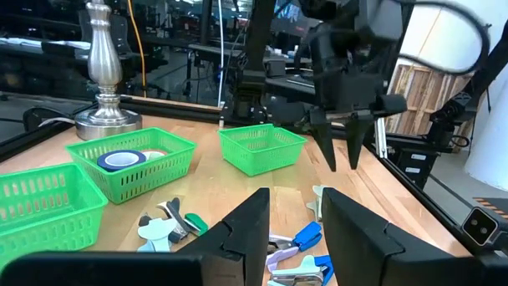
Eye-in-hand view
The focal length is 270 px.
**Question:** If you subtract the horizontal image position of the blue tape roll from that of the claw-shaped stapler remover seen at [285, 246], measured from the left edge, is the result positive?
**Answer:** yes

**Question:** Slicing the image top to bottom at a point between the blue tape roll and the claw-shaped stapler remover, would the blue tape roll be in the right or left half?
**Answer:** left

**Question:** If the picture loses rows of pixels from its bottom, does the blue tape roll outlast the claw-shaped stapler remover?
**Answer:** yes

